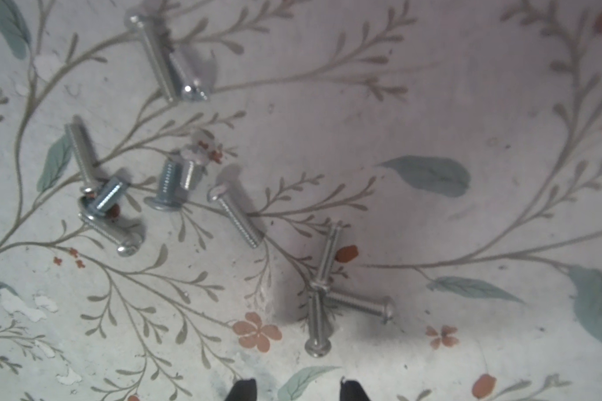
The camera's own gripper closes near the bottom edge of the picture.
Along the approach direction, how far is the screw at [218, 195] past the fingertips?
27 millimetres

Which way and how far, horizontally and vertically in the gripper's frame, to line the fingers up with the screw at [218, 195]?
26 millimetres to the left / 55 millimetres up

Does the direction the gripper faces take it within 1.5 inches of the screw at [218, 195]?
No

